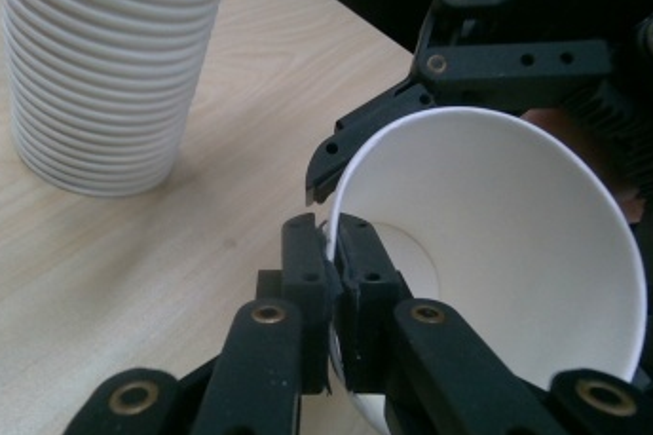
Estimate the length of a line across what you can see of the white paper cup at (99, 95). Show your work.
Physical size ≈ 6.8 cm
Edge pixels: (12, 95), (192, 95)
Size in pixels = 192 - 12 = 180 px
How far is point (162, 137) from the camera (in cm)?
17.8
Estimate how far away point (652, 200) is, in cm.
11.5
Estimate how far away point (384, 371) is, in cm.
7.5
